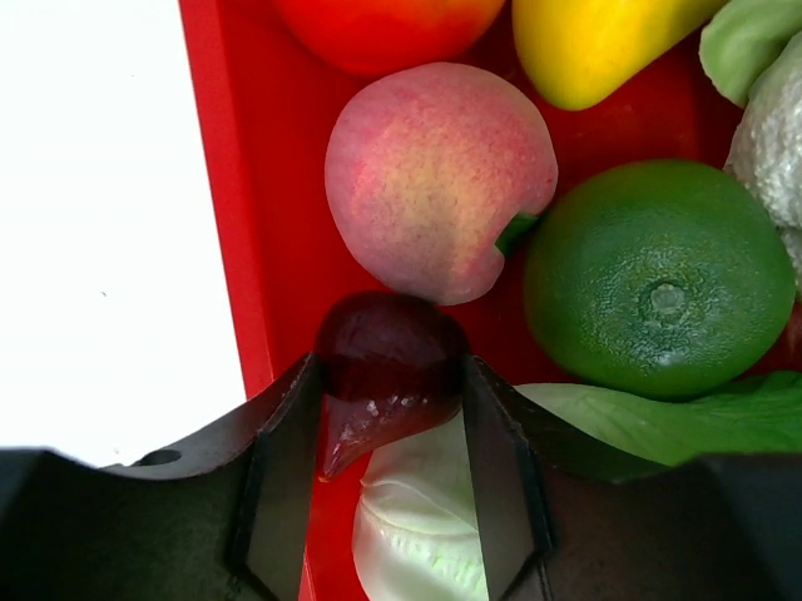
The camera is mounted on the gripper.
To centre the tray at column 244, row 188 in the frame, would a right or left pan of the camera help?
left

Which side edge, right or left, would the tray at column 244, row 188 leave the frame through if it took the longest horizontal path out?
right

